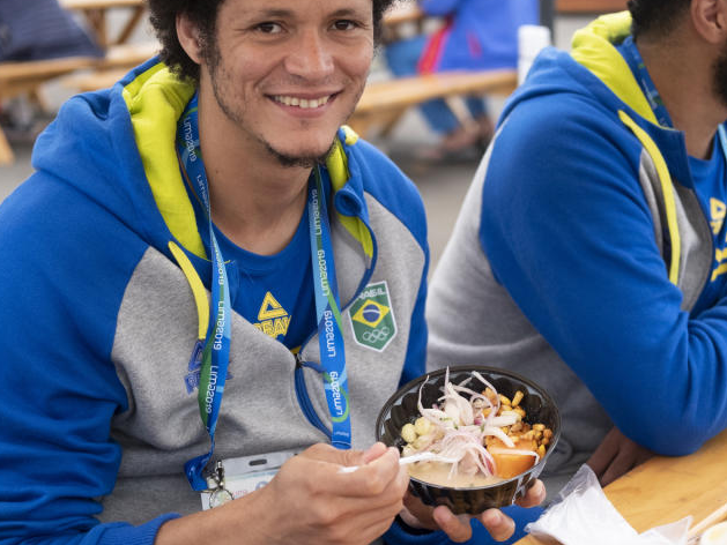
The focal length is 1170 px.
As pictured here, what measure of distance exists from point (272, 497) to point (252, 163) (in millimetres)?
527

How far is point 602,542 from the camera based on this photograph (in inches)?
62.5

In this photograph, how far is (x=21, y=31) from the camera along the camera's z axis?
7.87m

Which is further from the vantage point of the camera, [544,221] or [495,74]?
[495,74]

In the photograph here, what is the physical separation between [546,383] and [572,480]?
0.55 metres

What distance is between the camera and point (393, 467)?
142 centimetres

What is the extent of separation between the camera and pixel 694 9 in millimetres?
2200

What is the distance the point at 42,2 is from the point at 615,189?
6635 mm

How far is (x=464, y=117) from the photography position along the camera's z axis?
830cm

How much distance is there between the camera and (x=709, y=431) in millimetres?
1947

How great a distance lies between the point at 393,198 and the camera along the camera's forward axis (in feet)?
6.39

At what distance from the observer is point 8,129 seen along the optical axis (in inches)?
351

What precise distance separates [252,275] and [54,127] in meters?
0.36

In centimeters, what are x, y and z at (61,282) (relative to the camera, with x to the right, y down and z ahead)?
(-40, 1, 157)

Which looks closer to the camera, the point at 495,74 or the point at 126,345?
the point at 126,345

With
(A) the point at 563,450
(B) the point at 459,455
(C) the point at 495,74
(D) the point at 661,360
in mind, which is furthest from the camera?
(C) the point at 495,74

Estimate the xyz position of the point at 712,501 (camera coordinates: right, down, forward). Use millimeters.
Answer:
(525, 346, 1746)

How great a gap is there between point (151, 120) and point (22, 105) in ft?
24.6

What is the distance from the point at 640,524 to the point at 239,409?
0.61m

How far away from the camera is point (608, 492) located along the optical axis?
1791 mm

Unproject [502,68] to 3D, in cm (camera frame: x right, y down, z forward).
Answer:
(88, -129, 736)

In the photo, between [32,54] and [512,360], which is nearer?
[512,360]

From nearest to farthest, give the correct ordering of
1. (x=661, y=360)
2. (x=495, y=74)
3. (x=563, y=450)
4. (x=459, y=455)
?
1. (x=459, y=455)
2. (x=661, y=360)
3. (x=563, y=450)
4. (x=495, y=74)
